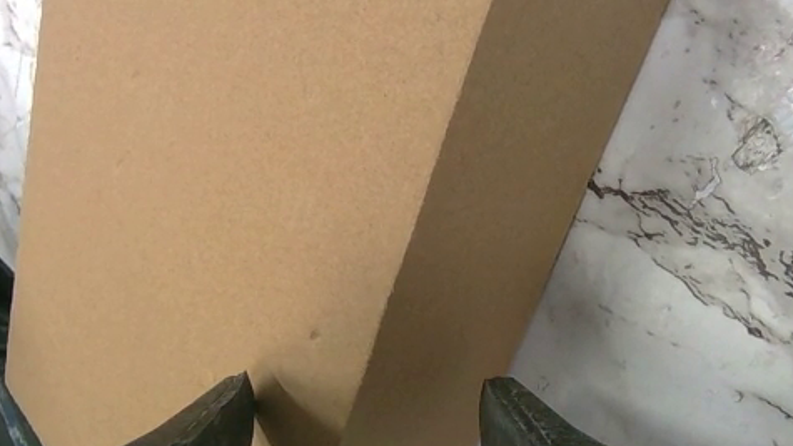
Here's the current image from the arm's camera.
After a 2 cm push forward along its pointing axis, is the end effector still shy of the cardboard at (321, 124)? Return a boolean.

True

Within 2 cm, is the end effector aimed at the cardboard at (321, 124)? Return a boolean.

False

